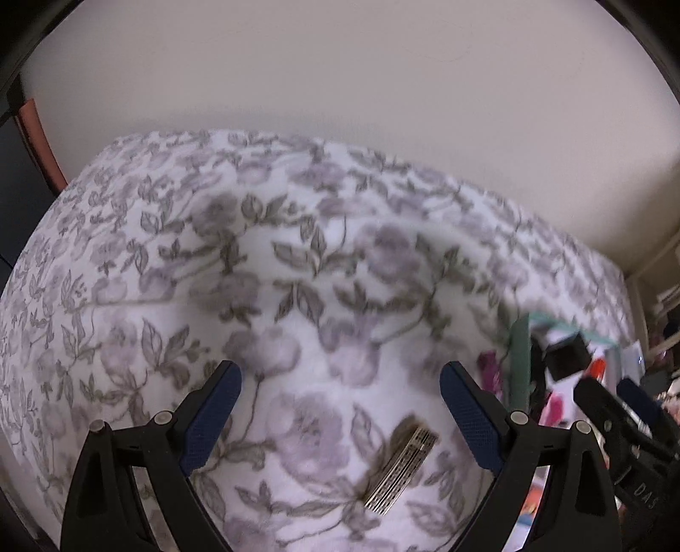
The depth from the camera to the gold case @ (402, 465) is 16.1 centimetres.
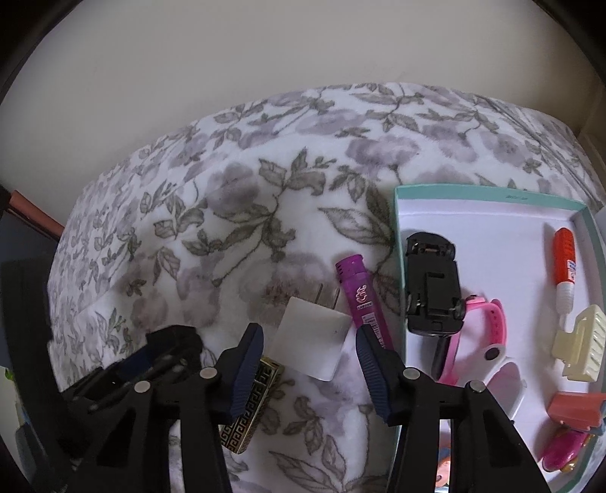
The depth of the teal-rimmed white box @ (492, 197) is 13.3 centimetres.
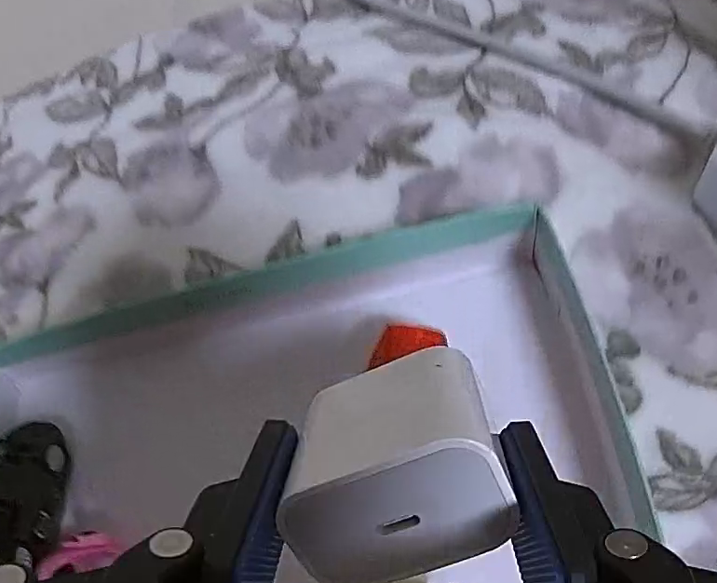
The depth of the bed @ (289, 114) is 26.1 centimetres.
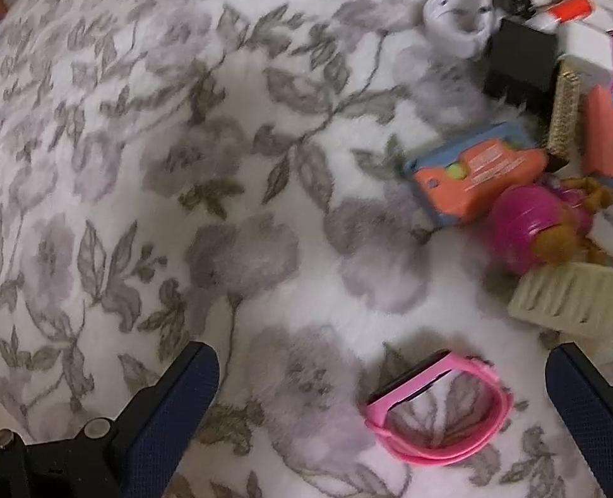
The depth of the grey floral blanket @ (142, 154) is 23.8 centimetres.
